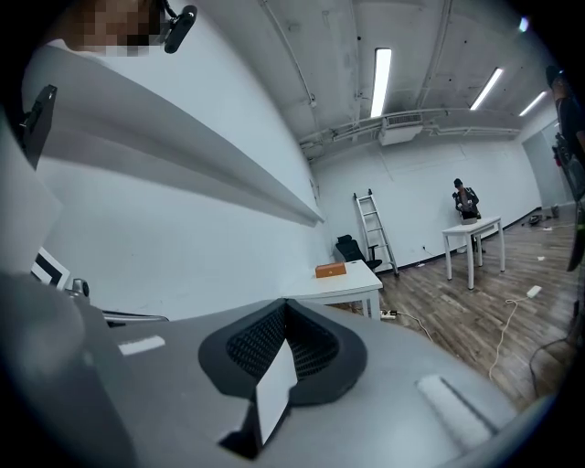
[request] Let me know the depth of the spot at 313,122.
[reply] approximately 2.20m
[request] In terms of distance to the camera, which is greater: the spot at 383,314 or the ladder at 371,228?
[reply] the ladder at 371,228
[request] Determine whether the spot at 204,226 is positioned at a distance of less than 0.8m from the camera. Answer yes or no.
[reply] yes
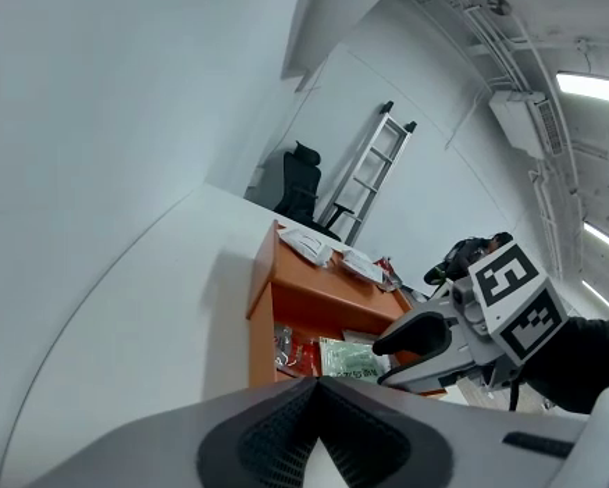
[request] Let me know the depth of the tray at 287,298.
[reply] approximately 0.23m
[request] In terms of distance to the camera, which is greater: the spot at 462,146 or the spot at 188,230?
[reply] the spot at 462,146
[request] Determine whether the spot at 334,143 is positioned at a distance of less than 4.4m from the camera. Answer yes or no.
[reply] yes
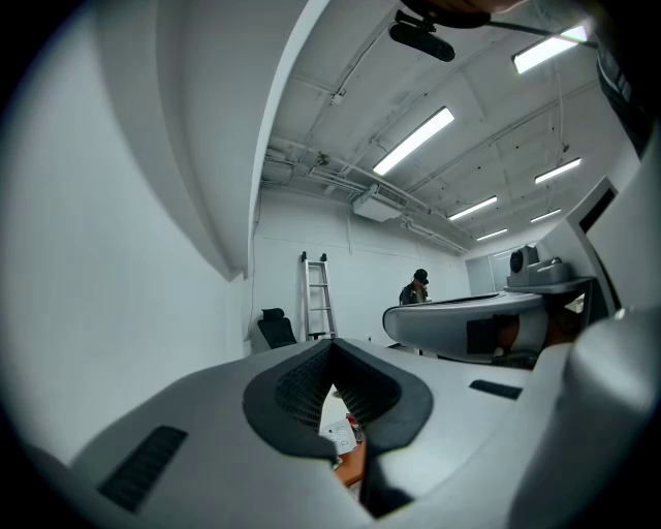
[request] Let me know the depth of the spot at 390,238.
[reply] approximately 3.98m
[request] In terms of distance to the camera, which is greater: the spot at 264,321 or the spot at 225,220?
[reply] the spot at 264,321
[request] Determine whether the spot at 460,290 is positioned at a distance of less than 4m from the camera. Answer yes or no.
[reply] no
